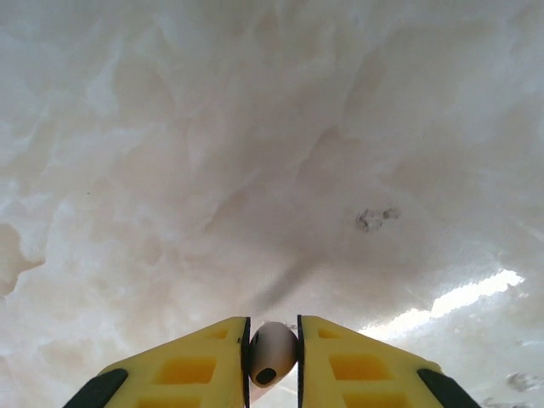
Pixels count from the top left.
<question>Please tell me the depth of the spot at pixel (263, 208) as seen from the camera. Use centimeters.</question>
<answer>Approx. 11.4 cm.</answer>
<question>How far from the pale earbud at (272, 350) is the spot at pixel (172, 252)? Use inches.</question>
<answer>Approx. 2.4 in.</answer>
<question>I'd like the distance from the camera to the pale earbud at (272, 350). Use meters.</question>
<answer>Approx. 0.085 m.</answer>
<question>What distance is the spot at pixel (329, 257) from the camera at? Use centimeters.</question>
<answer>Approx. 11.2 cm.</answer>
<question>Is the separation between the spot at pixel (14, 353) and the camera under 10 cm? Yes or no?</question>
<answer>No.</answer>
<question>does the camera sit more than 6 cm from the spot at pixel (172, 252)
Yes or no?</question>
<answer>Yes.</answer>
